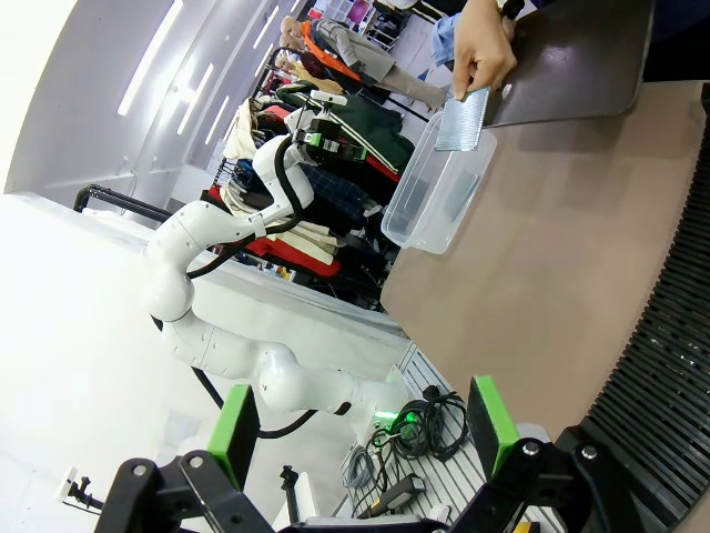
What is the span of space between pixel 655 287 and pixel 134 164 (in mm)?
4402

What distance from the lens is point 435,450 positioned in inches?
32.32

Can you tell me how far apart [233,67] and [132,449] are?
6.15 meters

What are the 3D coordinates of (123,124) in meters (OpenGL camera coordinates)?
(-1.998, 1.298, -2.873)

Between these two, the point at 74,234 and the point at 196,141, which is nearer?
the point at 74,234

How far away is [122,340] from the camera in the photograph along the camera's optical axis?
6.036 feet

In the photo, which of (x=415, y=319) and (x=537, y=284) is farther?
(x=415, y=319)

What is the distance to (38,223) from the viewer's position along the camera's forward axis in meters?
1.58

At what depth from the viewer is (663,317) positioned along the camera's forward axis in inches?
13.27

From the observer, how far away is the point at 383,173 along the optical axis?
6.497 ft

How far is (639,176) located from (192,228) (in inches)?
32.96

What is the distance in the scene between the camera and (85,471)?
198.4 cm

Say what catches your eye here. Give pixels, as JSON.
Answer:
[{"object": "PCB", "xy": [463, 120]}]

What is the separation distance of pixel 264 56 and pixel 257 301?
673.8 centimetres

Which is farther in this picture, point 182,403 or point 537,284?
point 182,403

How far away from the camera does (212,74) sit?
510.1 cm

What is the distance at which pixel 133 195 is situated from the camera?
4.06 metres

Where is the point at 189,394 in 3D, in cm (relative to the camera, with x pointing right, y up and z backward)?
(-90.8, -64.8, -199.1)
